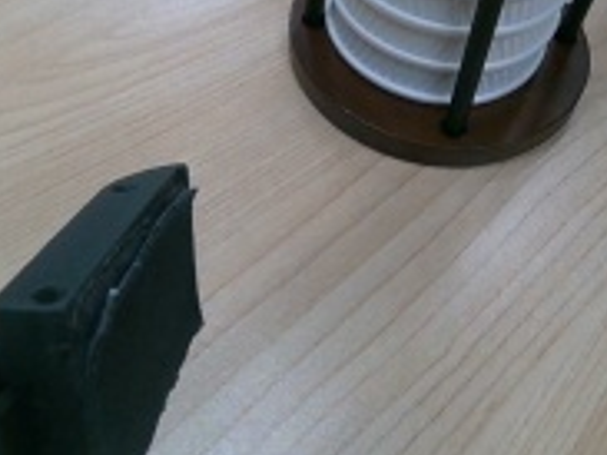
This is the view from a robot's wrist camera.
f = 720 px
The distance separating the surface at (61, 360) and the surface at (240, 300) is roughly 134 mm.
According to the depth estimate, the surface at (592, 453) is 185 mm from the camera.
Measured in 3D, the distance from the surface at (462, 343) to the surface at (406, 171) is 59 mm.
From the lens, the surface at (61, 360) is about 71 mm away.
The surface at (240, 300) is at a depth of 204 mm.
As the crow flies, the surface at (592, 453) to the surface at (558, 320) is 37 mm.
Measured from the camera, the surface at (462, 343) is 200 mm away.
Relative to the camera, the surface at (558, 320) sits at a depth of 204 mm.
